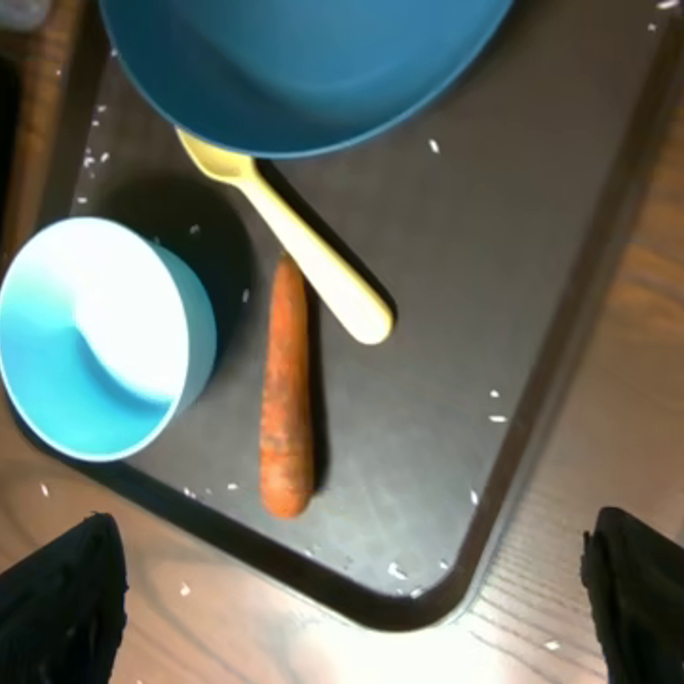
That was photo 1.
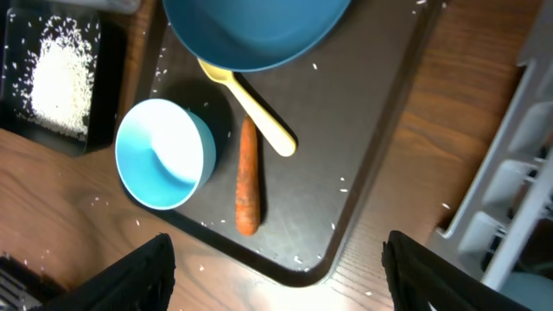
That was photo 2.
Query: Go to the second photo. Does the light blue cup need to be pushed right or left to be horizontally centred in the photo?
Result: right
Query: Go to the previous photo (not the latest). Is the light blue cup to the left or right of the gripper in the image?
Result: left
